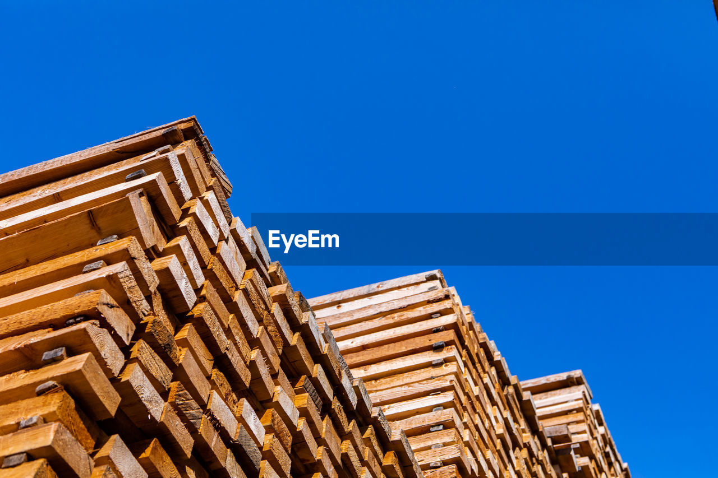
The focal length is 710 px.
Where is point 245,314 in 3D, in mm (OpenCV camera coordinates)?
(-564, 376, 3533)

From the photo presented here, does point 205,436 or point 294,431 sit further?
point 294,431

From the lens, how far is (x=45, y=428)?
88.0 inches

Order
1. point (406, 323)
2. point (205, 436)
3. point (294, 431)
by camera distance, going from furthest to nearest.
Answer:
point (406, 323)
point (294, 431)
point (205, 436)

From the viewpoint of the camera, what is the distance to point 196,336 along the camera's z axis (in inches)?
121

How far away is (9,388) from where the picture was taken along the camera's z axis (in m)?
2.42

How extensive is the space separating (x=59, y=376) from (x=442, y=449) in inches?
163

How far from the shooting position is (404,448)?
484 cm

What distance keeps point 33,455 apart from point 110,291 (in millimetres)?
667

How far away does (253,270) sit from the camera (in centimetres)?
378

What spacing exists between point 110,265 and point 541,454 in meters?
7.21

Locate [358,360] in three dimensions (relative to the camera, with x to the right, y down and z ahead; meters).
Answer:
(-0.01, 1.19, 7.02)

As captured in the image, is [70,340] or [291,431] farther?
[291,431]

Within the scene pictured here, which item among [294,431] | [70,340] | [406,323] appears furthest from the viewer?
[406,323]

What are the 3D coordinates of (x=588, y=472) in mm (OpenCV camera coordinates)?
(3195, 3254, 9906)

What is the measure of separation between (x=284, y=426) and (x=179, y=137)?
157cm

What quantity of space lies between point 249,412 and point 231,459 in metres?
0.28

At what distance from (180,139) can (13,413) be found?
1721 mm

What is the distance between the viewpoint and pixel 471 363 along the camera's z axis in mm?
7297

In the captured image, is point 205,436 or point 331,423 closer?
point 205,436

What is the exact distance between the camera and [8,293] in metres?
2.92

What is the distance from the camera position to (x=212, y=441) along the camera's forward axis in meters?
2.99

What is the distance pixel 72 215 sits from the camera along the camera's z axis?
2.94 meters
